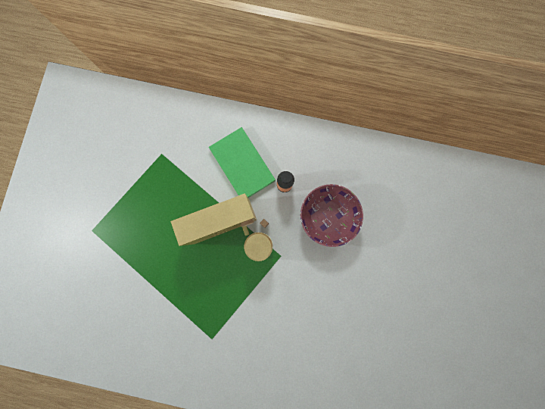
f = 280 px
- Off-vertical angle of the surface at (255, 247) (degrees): 90
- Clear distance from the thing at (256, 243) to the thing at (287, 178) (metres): 0.134
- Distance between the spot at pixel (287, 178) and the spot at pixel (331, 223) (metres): 0.209
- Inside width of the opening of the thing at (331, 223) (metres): 0.166
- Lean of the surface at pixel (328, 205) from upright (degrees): 89
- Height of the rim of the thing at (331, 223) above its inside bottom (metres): 0.069
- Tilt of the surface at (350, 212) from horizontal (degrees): 53
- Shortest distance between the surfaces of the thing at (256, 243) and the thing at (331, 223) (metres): 0.093
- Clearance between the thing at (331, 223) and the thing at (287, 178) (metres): 0.049
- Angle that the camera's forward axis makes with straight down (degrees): 6
